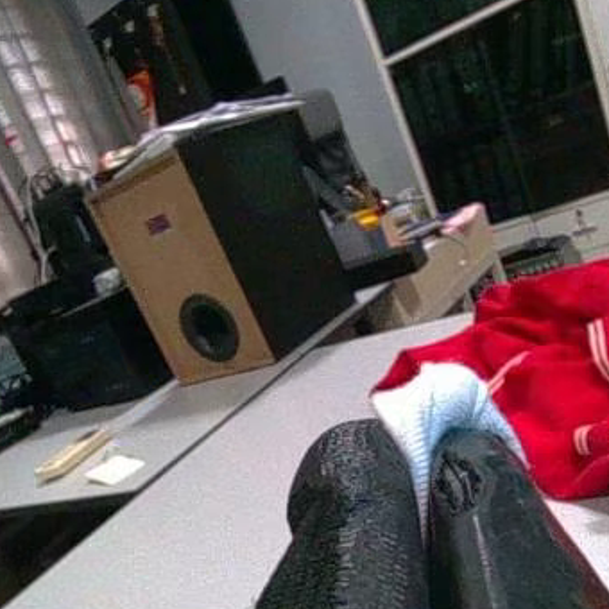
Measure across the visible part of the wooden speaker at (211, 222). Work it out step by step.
True size ≈ 32.8 cm
Endpoints: (186, 137), (255, 365)
Size in the image = √((255 - 186)² + (365 - 137)²) = 238 px
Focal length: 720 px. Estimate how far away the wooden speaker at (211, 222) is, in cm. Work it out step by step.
Distance = focal length · true size / size in the image = 720 · 32.8 / 238 = 99.2 cm
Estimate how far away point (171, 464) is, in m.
0.83
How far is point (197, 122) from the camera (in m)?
1.00
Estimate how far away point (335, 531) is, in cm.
6.9
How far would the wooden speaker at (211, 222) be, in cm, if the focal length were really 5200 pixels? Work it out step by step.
Distance = focal length · true size / size in the image = 5200 · 32.8 / 238 = 716.6 cm
